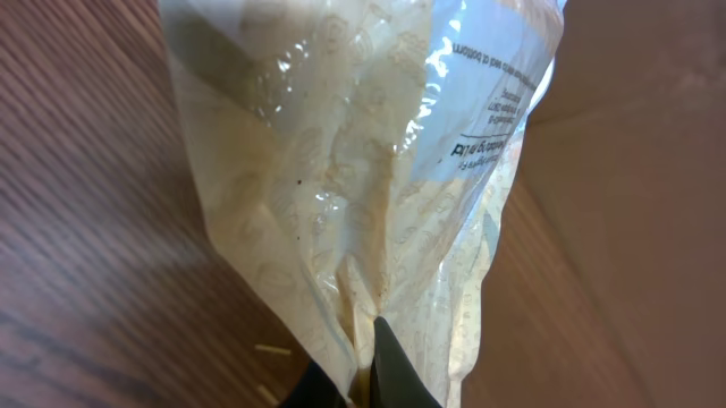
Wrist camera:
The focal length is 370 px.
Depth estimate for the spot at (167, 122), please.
16.8 centimeters

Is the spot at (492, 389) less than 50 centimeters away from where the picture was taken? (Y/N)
Y

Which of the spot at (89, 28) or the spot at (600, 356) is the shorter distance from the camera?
The spot at (89, 28)

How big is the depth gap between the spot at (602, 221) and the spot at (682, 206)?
4.7 centimeters

